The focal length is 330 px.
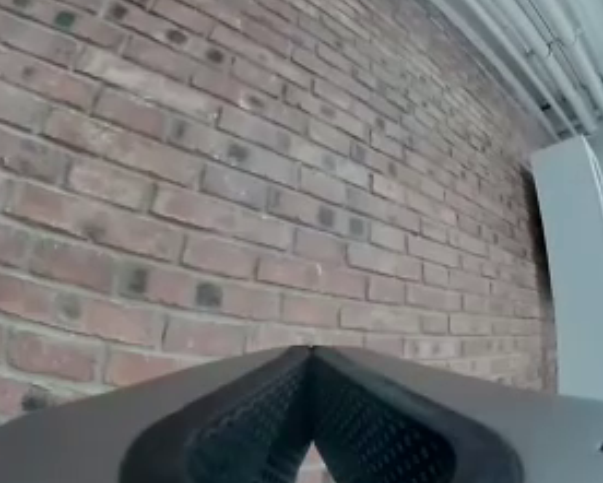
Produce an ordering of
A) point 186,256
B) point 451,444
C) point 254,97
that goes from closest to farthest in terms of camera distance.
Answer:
1. point 451,444
2. point 186,256
3. point 254,97

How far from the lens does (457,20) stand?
130.4 cm

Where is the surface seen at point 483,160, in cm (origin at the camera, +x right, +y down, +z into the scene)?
(69.8, -29.3, 112.3)

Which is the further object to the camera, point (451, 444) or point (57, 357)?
point (57, 357)

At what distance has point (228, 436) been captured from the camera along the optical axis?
0.077m

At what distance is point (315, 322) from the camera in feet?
1.898

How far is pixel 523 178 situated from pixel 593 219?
404 mm

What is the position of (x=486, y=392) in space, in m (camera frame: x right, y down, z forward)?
(0.048, 0.042, 0.079)

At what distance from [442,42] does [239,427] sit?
1.526 metres

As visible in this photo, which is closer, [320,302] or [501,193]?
[320,302]

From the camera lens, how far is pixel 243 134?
1.824ft

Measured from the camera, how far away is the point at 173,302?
0.452m

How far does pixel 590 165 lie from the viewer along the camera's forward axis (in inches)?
41.79

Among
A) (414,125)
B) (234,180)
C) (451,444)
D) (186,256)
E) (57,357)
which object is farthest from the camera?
(414,125)

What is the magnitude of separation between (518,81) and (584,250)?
1224mm

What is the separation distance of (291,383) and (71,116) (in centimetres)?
48.7

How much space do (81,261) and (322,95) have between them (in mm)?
567

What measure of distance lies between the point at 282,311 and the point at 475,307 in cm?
63.3

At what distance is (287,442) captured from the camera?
105 millimetres

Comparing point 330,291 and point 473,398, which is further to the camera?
point 330,291

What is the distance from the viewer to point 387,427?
0.265 ft

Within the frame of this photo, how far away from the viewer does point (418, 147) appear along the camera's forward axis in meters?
0.864

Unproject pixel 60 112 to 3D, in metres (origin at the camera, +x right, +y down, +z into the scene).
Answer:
(-0.346, -0.169, 0.388)
